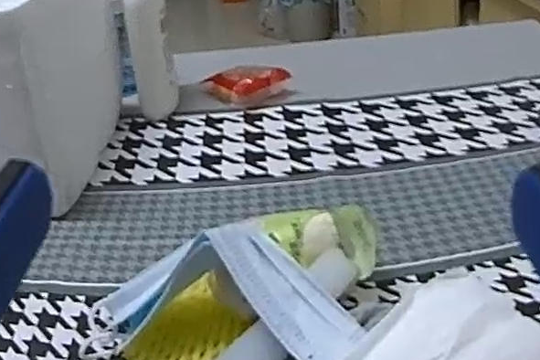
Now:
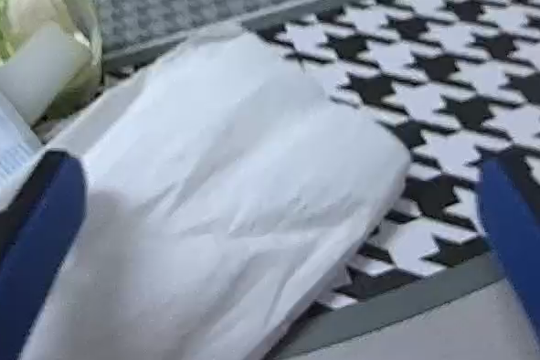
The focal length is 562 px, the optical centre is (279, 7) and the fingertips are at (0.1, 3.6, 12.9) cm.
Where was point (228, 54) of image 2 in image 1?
[462, 285]
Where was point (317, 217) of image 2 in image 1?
out of view
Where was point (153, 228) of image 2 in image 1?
out of view
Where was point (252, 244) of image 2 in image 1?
out of view
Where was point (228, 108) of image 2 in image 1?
[467, 315]
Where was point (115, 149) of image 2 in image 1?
[410, 332]
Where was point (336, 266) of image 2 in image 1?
out of view
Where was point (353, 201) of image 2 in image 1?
out of view
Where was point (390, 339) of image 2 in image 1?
out of view
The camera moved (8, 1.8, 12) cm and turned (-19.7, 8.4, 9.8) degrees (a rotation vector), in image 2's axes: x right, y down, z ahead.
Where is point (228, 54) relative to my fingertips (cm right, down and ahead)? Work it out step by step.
Match in image 1: (462, 285)
Lens distortion: too large to triangulate
Depth by eye ≈ 15.8 cm
Right of the camera = (x - centre x) × depth / focal length = (228 - 279) × 15.8 / 562 = -1.4 cm
Down from the camera = (y - centre y) × depth / focal length = (54 - 7) × 15.8 / 562 = 1.3 cm
Offset = (right, down, depth) - fingertips = (-1.4, 1.3, 15.8) - (0.1, 3.6, 12.9) = (-1.5, -2.3, 2.9) cm
Would the fingertips close on that exact spot? no
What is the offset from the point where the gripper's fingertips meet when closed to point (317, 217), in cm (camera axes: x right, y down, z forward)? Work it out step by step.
Match in image 1: out of view, so can't triangulate
Depth by eye ≈ 12.5 cm
Right of the camera ≈ 0.9 cm
Down from the camera ≈ 4.9 cm
Offset = (right, down, depth) - fingertips = (0.9, 4.9, 12.5) - (0.1, 3.6, 12.9) = (0.8, 1.3, -0.4) cm
Would the fingertips close on that exact spot? maybe
